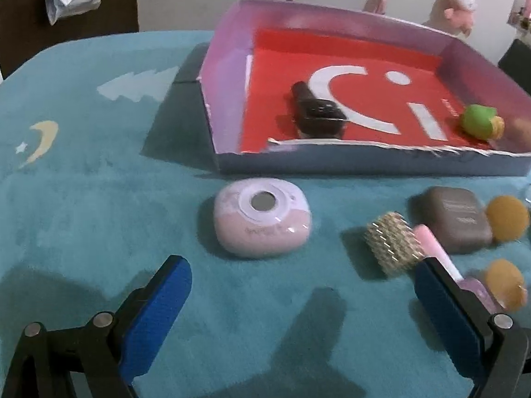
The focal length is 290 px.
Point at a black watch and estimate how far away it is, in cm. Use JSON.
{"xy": [318, 111], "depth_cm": 20.6}
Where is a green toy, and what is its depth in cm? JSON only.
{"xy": [480, 120], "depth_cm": 24.4}
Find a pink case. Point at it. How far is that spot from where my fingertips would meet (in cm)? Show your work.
Where the fingertips would meet: at (300, 254), depth ~ 13.1 cm
Pink case: at (263, 219), depth ~ 13.8 cm
Ahead = object depth - fingertip depth = 13.8 - 13.1 = 0.7 cm
Right of the fingertips ~ -1.8 cm
Down from the fingertips ~ -1.6 cm
Total distance = sqrt(ahead**2 + right**2 + down**2) = sqrt(0.7**2 + (-1.8)**2 + (-1.6)**2) = 2.5 cm
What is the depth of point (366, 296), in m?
0.14
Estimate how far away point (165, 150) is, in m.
0.19
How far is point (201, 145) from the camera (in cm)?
20.1
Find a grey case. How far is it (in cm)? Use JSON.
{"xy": [455, 219], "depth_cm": 16.2}
